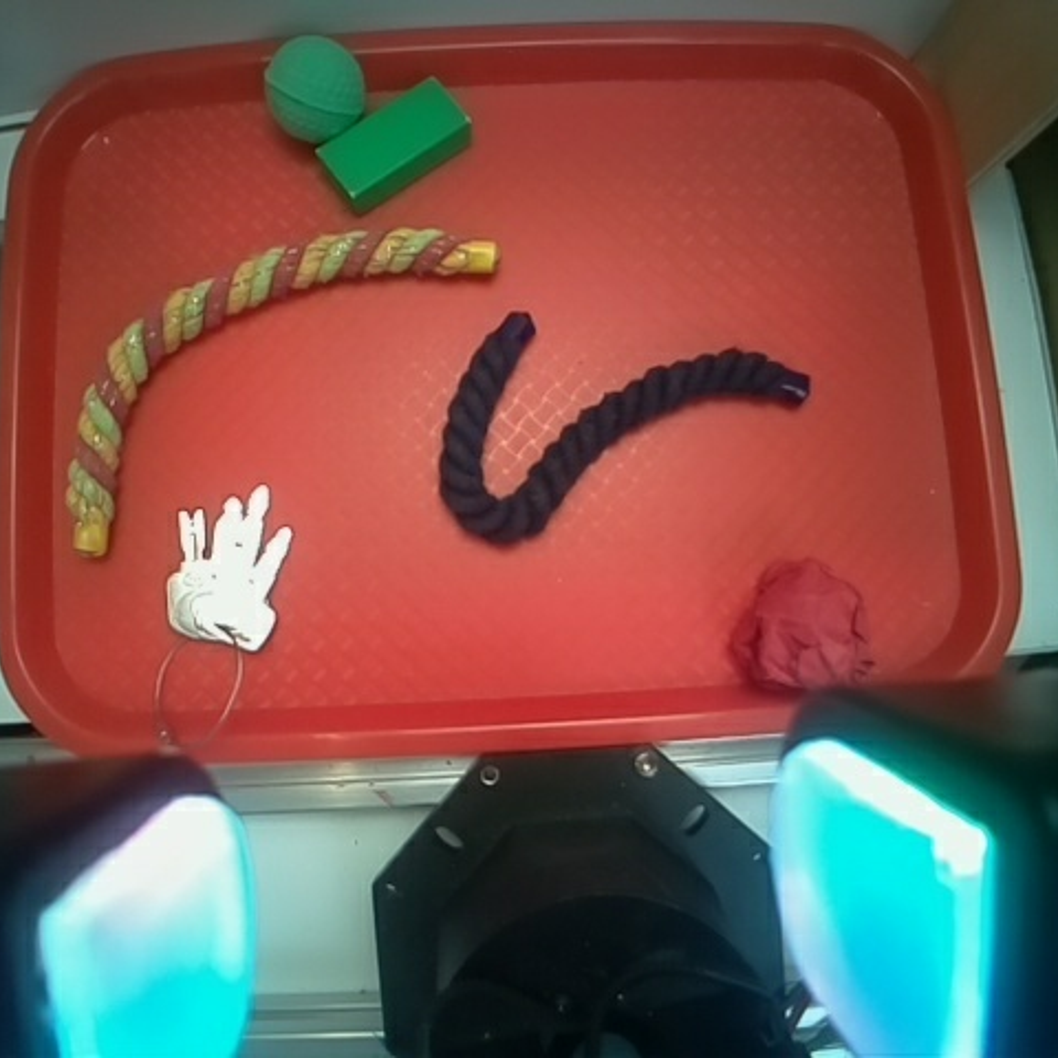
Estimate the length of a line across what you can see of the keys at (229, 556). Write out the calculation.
Physical size ≈ 5.9 cm
Edge pixels: (214, 642), (240, 501)
Size in pixels = sqrt((240 - 214)^2 + (642 - 501)^2) = 143 px
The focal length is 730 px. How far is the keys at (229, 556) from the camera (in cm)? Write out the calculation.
Depth = focal length * physical size / size in pixels = 730 * 5.9 / 143 = 30.1 cm
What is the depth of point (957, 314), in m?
0.305
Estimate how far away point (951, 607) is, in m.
0.304
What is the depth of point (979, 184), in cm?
30.3
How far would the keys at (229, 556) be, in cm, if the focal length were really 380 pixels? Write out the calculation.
Depth = focal length * physical size / size in pixels = 380 * 5.9 / 143 = 15.7 cm
